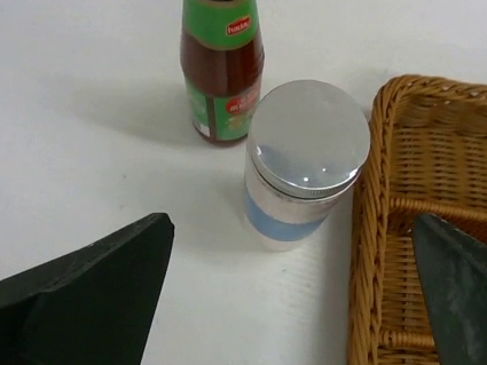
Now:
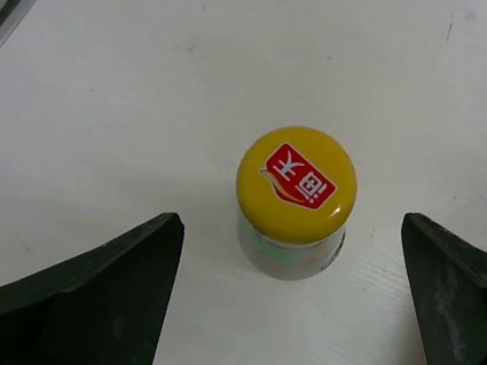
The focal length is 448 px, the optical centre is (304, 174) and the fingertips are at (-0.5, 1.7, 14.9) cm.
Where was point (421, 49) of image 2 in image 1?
out of view
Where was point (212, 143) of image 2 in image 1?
[150, 55]
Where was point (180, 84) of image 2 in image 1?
[114, 13]
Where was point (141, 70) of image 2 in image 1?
[77, 5]
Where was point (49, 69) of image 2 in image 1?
out of view
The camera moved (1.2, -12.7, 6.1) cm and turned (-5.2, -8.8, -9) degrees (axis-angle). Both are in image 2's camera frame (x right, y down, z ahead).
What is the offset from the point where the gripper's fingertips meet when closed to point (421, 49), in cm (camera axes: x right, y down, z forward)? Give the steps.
Match in image 1: out of view, so can't triangulate
Depth by eye ≈ 34.3 cm
Right of the camera = (x - centre x) · depth / focal length = (421 - 304) · 34.3 / 448 = 9.0 cm
Down from the camera = (y - centre y) · depth / focal length = (49 - 174) · 34.3 / 448 = -9.6 cm
Offset = (right, down, depth) - fingertips = (9.0, -9.6, 34.3) - (-0.5, 1.7, 14.9) = (9.5, -11.3, 19.4) cm
Between the fingers? no
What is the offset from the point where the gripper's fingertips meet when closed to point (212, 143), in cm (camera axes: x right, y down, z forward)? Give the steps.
Match in image 1: (150, 55)
Lens distortion: small
Without the rotation = (150, 55) rotated by (5.2, 8.8, 9) degrees = (243, -2)
Disparity in y = -2 - 143 = -145 px
Pixels from centre = -2 - 174 = -176 px
Depth = (focal length · move down - pixels from centre · move ahead) / disparity = (448 · (-12.7) - (-176) · 6.1) / (-145) = (-5689.6 - (-1073.6)) / (-145) = -4616 / (-145) = 31.8 cm
Right of the camera = (x - centre x) · depth / focal length = (212 - 304) · 31.8 / 448 = -6.5 cm
Down from the camera = (y - centre y) · depth / focal length = (143 - 174) · 31.8 / 448 = -2.2 cm
Offset = (right, down, depth) - fingertips = (-6.5, -2.2, 31.8) - (-0.5, 1.7, 14.9) = (-6.0, -3.9, 16.9) cm
Between the fingers? no
